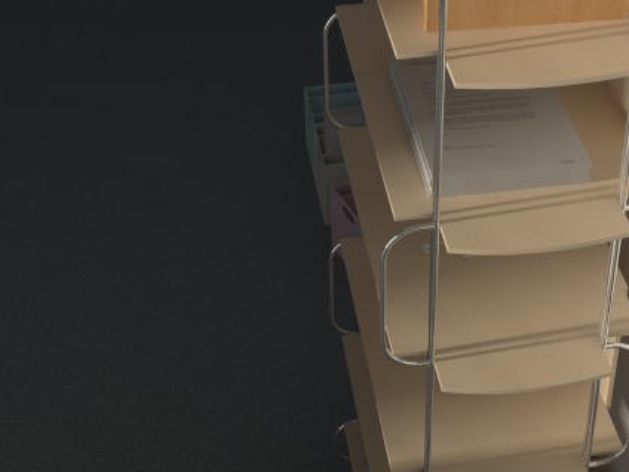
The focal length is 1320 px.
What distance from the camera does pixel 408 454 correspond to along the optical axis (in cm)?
207

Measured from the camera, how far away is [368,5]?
214 cm

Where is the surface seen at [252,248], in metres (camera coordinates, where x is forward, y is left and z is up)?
(3.42, 0.16, -0.03)

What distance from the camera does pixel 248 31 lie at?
13.9ft

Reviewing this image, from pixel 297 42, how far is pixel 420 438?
7.53 feet

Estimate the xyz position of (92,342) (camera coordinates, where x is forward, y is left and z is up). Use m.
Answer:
(3.16, 0.53, -0.26)

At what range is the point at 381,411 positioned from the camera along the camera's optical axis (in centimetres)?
214

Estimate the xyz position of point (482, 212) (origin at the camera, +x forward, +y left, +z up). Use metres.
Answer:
(1.73, -0.22, 0.03)

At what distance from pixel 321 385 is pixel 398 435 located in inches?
37.6

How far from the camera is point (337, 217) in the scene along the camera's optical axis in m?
3.32

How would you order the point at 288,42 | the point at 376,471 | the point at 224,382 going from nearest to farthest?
the point at 376,471 < the point at 224,382 < the point at 288,42

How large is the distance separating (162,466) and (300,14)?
1.92m

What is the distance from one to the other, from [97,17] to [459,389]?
2.84 metres

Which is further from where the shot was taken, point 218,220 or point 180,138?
point 180,138

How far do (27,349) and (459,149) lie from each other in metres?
1.68

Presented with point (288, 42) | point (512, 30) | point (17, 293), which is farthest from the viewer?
point (288, 42)

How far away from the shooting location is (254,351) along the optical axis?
313 cm

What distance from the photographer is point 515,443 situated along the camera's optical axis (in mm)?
2086

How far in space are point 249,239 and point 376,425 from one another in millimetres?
1086

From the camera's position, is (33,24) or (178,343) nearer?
(178,343)

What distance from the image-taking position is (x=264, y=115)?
388cm

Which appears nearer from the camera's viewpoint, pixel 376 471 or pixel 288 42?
pixel 376 471

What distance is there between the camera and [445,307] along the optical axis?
1.95 metres
